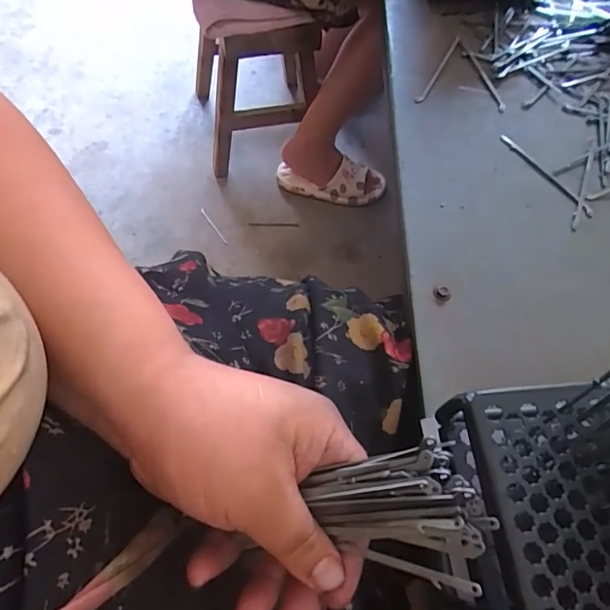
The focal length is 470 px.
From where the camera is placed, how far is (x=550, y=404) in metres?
0.231

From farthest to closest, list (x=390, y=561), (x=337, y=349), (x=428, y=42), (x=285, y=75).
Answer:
(x=285, y=75), (x=428, y=42), (x=337, y=349), (x=390, y=561)

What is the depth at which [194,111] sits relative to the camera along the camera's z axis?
1.131 meters

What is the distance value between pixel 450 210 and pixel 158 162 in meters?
0.845

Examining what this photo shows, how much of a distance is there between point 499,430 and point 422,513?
0.063 meters

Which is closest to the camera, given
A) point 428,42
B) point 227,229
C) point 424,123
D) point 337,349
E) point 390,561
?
point 390,561

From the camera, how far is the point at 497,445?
0.723 ft

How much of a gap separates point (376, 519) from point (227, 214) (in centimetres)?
90.1

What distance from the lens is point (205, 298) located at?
14.14 inches

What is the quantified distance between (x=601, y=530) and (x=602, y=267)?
25.0 cm

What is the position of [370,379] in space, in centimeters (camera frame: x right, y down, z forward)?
(4.9, 5.6, 35.7)

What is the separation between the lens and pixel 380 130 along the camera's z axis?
111.3 centimetres

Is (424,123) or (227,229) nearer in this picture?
(424,123)

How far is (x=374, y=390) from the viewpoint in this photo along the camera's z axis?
13.87 inches

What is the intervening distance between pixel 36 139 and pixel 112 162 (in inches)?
33.70

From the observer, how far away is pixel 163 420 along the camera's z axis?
18.9 centimetres

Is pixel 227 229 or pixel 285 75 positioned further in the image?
pixel 285 75

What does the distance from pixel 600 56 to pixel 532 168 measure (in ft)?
0.668

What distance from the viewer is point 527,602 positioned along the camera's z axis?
0.191m

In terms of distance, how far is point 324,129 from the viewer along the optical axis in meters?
1.002

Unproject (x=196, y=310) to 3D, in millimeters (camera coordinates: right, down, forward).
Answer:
(-79, 4, 347)

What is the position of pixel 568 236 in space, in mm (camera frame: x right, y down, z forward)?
(224, -58, 405)

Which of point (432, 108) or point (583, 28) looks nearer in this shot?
point (432, 108)
